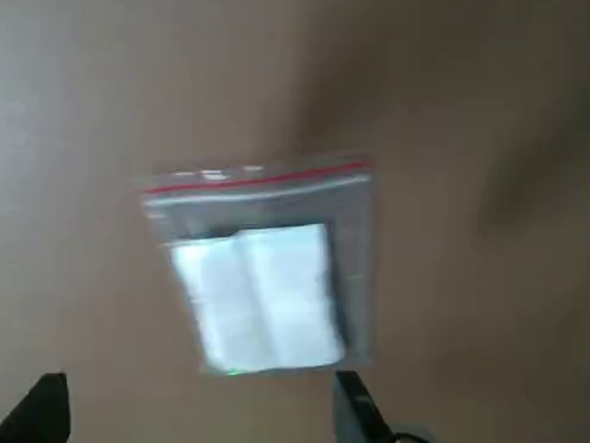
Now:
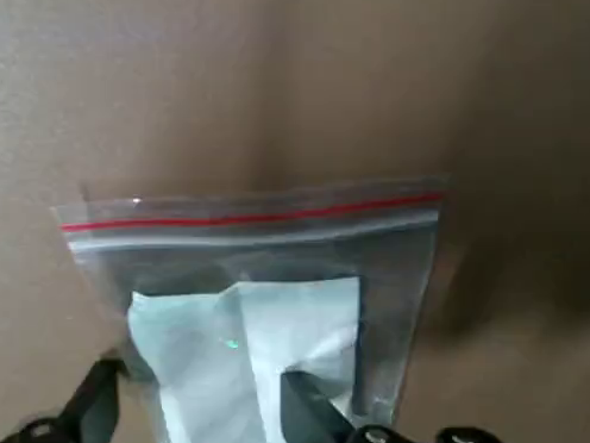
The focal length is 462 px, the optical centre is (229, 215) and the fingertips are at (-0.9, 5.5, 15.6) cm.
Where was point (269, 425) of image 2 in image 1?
[277, 343]
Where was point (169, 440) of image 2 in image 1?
[212, 350]
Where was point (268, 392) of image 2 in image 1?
[272, 313]
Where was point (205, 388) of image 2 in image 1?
[229, 309]
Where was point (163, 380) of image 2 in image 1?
[203, 302]
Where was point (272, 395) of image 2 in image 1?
[276, 317]
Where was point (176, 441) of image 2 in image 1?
[218, 351]
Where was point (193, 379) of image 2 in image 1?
[221, 302]
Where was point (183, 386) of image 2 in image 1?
[216, 307]
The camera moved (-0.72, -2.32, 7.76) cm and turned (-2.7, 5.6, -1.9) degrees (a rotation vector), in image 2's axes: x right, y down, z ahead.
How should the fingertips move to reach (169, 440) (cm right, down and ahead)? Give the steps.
Match in image 1: (212, 350)
Lens distortion: small
Without the rotation = (212, 350) rotated by (2.7, -5.6, 1.9) degrees = (163, 326)
Shift in y = 326 - 440 = -114 px
Pixels from centre = 326 - 215 = 111 px
Depth = (focal length × move down - pixels from centre × move ahead) / shift = (462 × (-2.32) - 111 × 7.76) / (-114) = (-1071.84 - 861.36) / (-114) = -1933.2 / (-114) = 17.0 cm
Right of the camera = (x - centre x) × depth / focal length = (169 - 229) × 17.0 / 462 = -2.2 cm
Down from the camera = (y - centre y) × depth / focal length = (440 - 215) × 17.0 / 462 = 8.3 cm
Offset = (right, down, depth) - fingertips = (-2.2, 8.3, 17.0) - (-0.9, 5.5, 15.6) = (-1.3, 2.8, 1.4) cm
Between the fingers? no
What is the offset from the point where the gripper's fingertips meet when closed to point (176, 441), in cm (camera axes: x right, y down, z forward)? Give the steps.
Match in image 1: (218, 351)
Lens distortion: small
Without the rotation = (218, 351) rotated by (2.7, -5.6, 1.9) degrees = (169, 327)
Shift in y = 327 - 441 = -114 px
Pixels from centre = 327 - 215 = 112 px
Depth = (focal length × move down - pixels from centre × move ahead) / shift = (462 × (-2.32) - 112 × 7.76) / (-114) = (-1071.84 - 869.12) / (-114) = -1940.96 / (-114) = 17.0 cm
Right of the camera = (x - centre x) × depth / focal length = (176 - 229) × 17.0 / 462 = -2.0 cm
Down from the camera = (y - centre y) × depth / focal length = (441 - 215) × 17.0 / 462 = 8.3 cm
Offset = (right, down, depth) - fingertips = (-2.0, 8.3, 17.0) - (-0.9, 5.5, 15.6) = (-1.1, 2.8, 1.4) cm
Between the fingers? no
